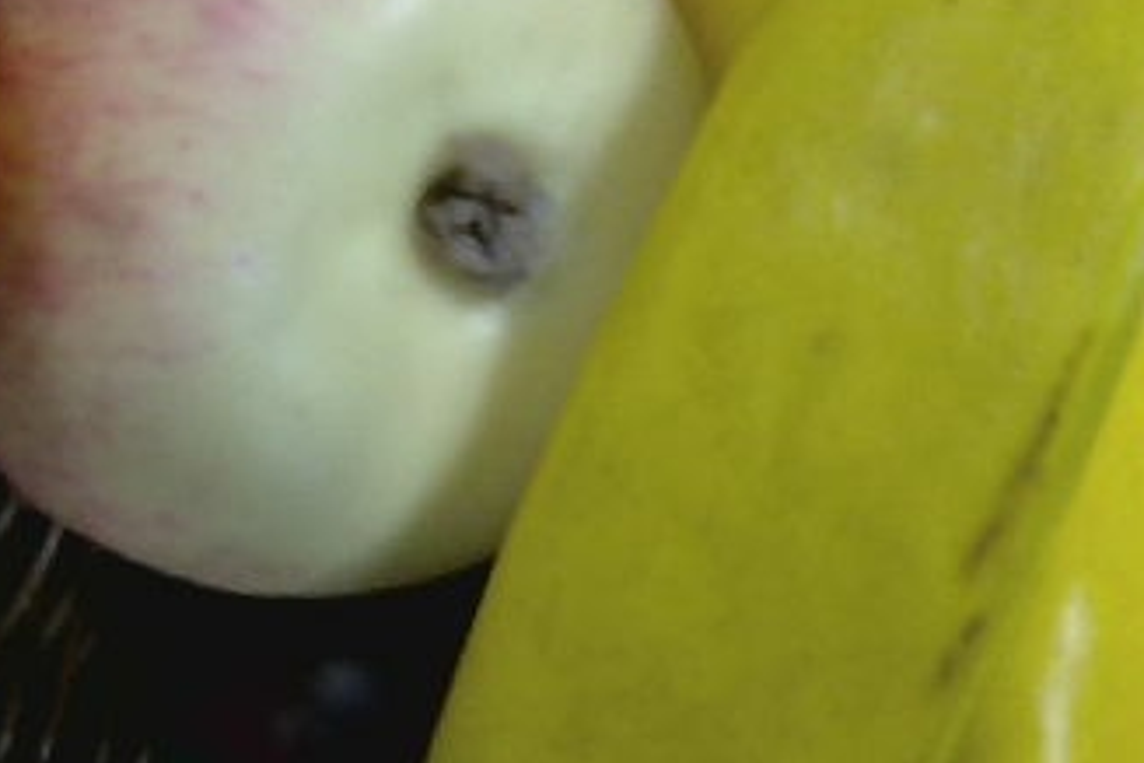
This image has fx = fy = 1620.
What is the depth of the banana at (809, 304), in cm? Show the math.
Actual size ≈ 3.6 cm
Edges: (651, 230), (1092, 436)
Size in pixels = √((1092 − 651)² + (436 − 230)²) = 487 px
Depth = focal length × actual size ÷ size in pixels = 1620 × 3.6 ÷ 487 = 12.0 cm
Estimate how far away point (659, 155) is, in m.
0.14
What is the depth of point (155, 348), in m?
0.13
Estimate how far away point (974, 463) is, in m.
0.12
